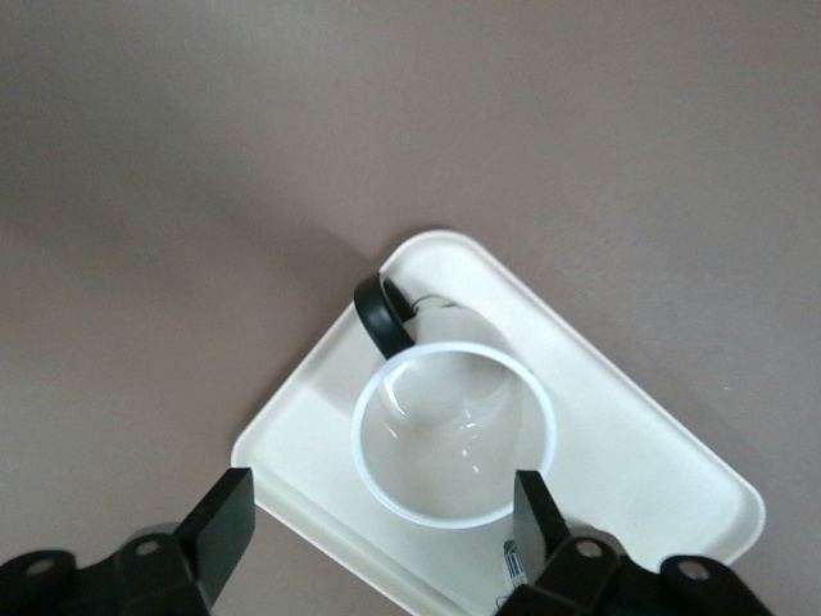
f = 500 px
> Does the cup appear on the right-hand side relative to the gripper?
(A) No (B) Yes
B
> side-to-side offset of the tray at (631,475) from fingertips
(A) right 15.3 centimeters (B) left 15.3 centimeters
A
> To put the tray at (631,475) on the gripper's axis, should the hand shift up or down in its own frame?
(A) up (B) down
B
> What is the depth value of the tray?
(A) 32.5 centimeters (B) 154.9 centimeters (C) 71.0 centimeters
A
